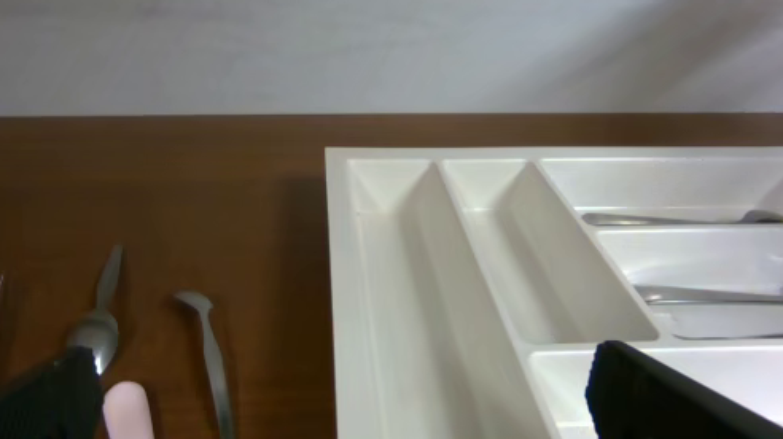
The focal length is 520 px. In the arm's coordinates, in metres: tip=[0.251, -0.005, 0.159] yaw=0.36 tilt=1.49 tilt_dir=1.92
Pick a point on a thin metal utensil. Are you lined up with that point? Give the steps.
Thin metal utensil: pixel (190, 298)
Where the gripper would land, going straight down: below the image
Offset right in the image ≈ -0.099 m
Offset up in the image ≈ 0.196 m
Image right, in the arm's axes = (cos(yaw), sin(yaw)) = (cos(0.36), sin(0.36)) = (0.936, 0.352)
Image up, in the arm's axes = (-sin(yaw), cos(yaw)) = (-0.352, 0.936)
Move = offset right · image right + offset up · image up = -0.099 · (0.936, 0.352) + 0.196 · (-0.352, 0.936) = (-0.162, 0.149) m
New position = tip + move = (0.251, -0.005) + (-0.162, 0.149) = (0.089, 0.144) m
Length of the move = √((-0.162)² + 0.149²) = 0.220 m
Lined up (within 0.02 m)? 0.220 ≥ 0.02, so no
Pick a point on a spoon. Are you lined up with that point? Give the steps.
Spoon: pixel (94, 333)
Where the gripper would land, going straight down: below the image
Offset right in the image ≈ -0.145 m
Offset up in the image ≈ 0.154 m
Image right, in the arm's axes = (cos(yaw), sin(yaw)) = (cos(0.36), sin(0.36)) = (0.936, 0.352)
Image up, in the arm's axes = (-sin(yaw), cos(yaw)) = (-0.352, 0.936)
Move = offset right · image right + offset up · image up = -0.145 · (0.936, 0.352) + 0.154 · (-0.352, 0.936) = (-0.190, 0.093) m
New position = tip + move = (0.251, -0.005) + (-0.190, 0.093) = (0.061, 0.088) m
Length of the move = √((-0.190)² + 0.093²) = 0.212 m
Lined up (within 0.02 m)? 0.212 ≥ 0.02, so no
